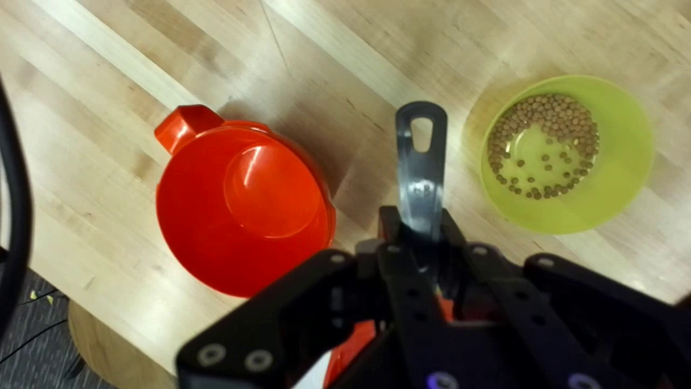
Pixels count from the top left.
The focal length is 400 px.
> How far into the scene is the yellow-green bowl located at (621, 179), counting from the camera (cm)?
Somewhere near 29.9 centimetres.
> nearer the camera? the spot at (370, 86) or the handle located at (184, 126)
The nearer one is the handle located at (184, 126).
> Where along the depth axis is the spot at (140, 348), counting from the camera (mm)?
The spot at (140, 348) sits about 440 millimetres away.
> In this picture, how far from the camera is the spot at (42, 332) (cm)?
The depth is 145.2 centimetres.
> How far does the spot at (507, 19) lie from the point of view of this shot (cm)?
Around 31.5 centimetres.
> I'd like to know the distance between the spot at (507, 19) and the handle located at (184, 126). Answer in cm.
The distance is about 26.5 centimetres.
